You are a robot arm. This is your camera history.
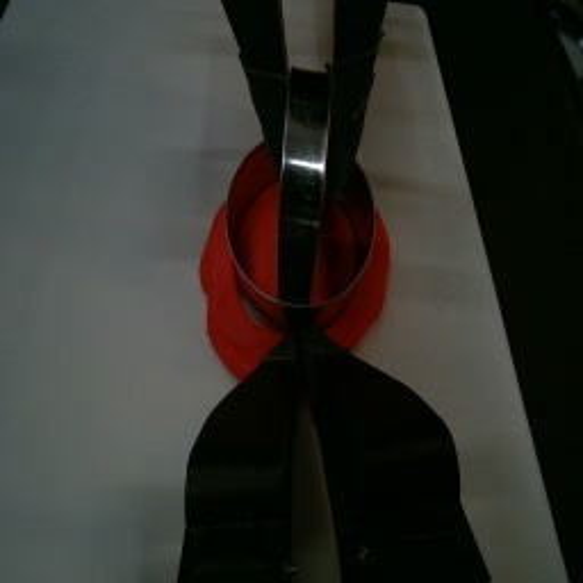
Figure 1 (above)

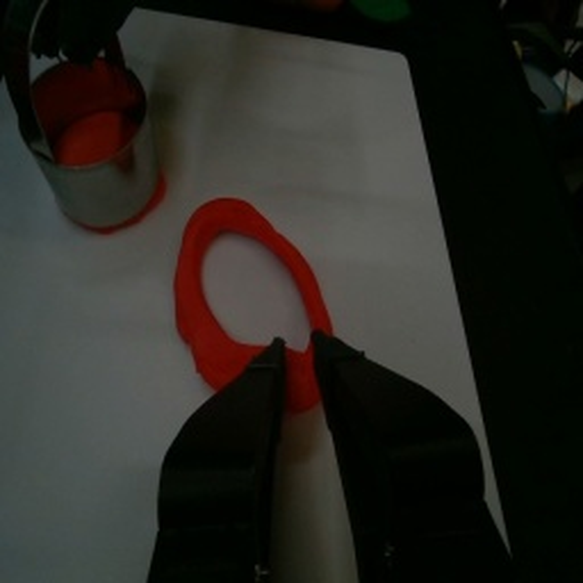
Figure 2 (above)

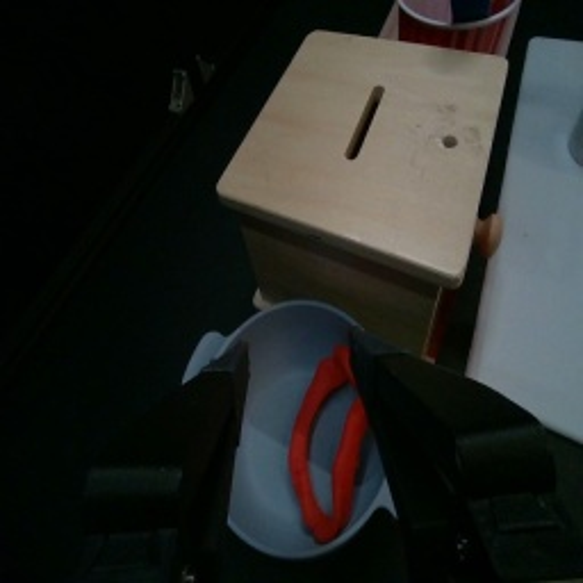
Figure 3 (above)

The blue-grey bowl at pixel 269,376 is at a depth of 28.7 cm.
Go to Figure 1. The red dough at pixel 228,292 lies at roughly 14.4 cm from the camera.
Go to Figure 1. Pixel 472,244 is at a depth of 18.0 cm.
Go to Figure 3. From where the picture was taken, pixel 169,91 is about 46.8 cm away.
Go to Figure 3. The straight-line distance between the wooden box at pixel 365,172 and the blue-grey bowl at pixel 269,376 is 14.0 cm.
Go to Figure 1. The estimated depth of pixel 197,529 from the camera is 6.9 cm.
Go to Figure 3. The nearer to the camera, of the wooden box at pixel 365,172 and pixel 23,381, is the wooden box at pixel 365,172.
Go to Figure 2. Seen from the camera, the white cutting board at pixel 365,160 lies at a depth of 23.4 cm.
